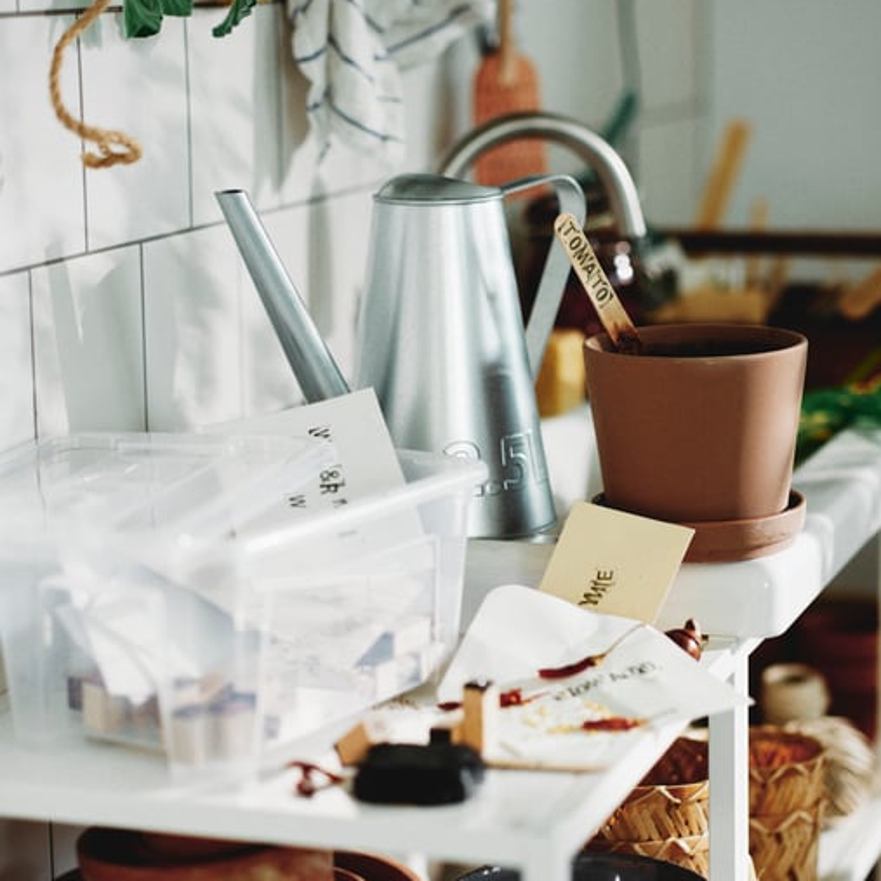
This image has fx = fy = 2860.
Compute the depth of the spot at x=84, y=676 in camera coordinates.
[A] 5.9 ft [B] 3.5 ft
[A]

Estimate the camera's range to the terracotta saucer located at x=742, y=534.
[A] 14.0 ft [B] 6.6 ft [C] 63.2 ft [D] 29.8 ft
[B]

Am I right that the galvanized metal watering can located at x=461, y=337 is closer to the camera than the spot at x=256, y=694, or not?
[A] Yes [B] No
[B]

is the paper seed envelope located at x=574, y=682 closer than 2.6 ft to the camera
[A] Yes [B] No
[B]

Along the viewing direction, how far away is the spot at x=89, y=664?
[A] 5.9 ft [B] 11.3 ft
[A]

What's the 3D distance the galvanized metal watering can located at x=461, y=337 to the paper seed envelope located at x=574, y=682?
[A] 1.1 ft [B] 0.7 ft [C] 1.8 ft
[A]

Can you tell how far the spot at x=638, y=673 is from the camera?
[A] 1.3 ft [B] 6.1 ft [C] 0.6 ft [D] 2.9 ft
[B]

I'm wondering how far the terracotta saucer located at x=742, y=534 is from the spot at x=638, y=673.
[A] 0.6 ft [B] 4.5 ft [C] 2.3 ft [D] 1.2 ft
[A]

